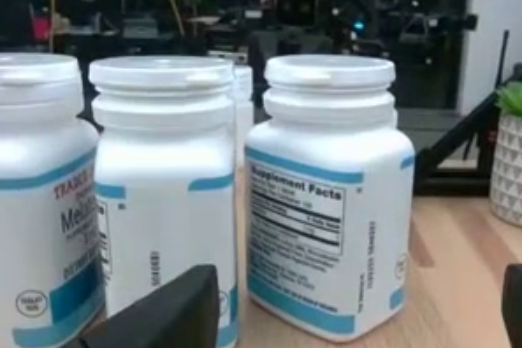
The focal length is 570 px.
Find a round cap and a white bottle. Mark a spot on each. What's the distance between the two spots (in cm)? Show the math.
Round cap: pixel (334, 72), depth ≈ 15.8 cm
White bottle: pixel (331, 159), depth ≈ 15.9 cm
Gap across the image ≈ 2.4 cm
Depth gap = 15.9 - 15.8 = 0.1 cm
Total distance = √(gap across the image² + depth gap²) = √(2.4² + 0.1²) = 2.4 cm
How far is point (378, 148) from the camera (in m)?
0.163
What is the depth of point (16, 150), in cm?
14.7
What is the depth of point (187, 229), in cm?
14.8
